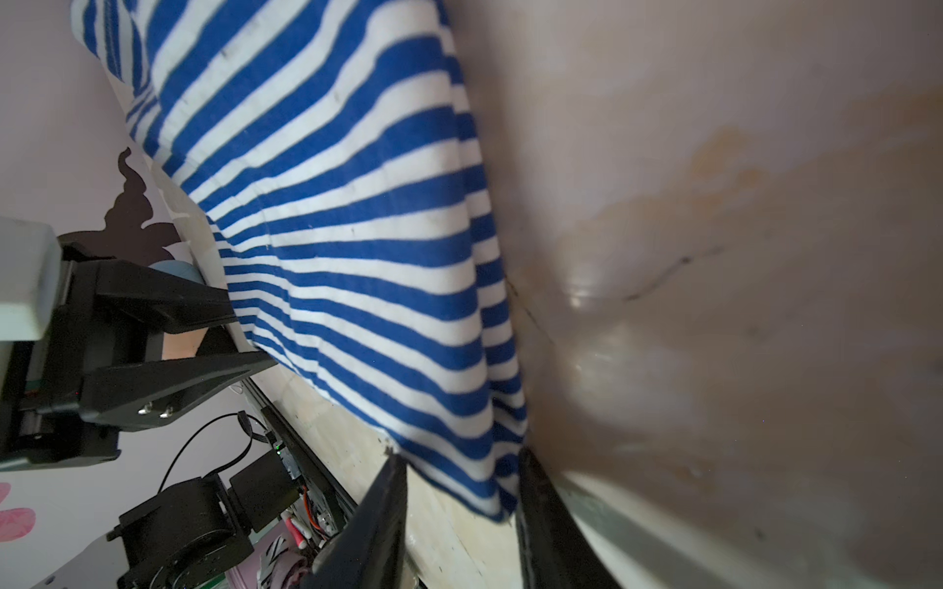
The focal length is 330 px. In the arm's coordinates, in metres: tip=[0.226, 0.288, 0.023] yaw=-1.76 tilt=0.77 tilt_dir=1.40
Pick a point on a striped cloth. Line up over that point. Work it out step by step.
Striped cloth: at (299, 111)
Going straight down, the gripper lands at: (464, 475)
Offset right in the picture ≈ -0.036 m
Offset up in the picture ≈ 0.088 m
Picture right, in the arm's axes = (cos(yaw), sin(yaw)) = (cos(-1.76), sin(-1.76)) = (-0.188, -0.982)
Picture up, in the arm's axes = (-sin(yaw), cos(yaw)) = (0.982, -0.188)
Move = offset right × picture right + offset up × picture up = -0.036 × (-0.188, -0.982) + 0.088 × (0.982, -0.188) = (0.093, 0.019) m
Goal = tip + move = (0.226, 0.288) + (0.093, 0.019) = (0.319, 0.307) m
Distance to move = √(0.093² + 0.019²) = 0.095 m
Lined up before the move (within 0.02 m)? 0.095 ≥ 0.02, so no
